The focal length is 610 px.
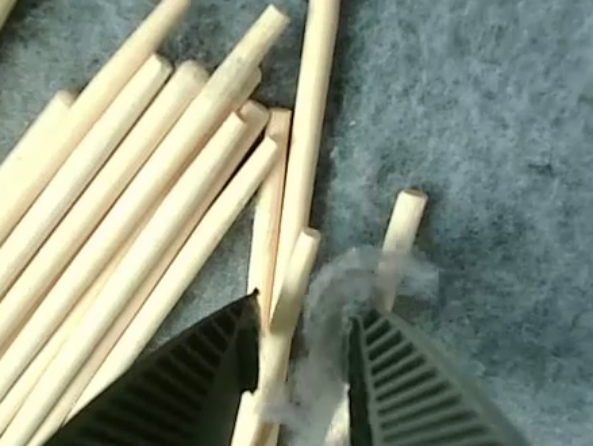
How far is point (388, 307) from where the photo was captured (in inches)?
5.04

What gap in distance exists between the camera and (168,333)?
144 millimetres

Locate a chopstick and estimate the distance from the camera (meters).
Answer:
[291,275], 0.128 meters

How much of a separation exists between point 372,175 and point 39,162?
0.218 feet

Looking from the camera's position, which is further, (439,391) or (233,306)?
(233,306)

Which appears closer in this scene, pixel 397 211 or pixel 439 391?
pixel 439 391

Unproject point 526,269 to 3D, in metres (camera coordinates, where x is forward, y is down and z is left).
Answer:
(0.132, 0.010, -0.049)

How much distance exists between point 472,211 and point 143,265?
2.75 inches

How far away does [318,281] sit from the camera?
0.130 meters

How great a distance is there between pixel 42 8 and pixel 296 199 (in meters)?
0.060

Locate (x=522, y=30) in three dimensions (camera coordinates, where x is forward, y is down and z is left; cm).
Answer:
(11.1, -3.5, -4.1)

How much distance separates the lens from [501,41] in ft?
0.369

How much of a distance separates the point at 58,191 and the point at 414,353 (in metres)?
0.075

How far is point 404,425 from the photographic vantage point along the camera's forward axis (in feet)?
0.298

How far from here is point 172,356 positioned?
0.352ft

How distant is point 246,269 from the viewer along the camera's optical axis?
135 millimetres

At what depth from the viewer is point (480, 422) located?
9.0cm
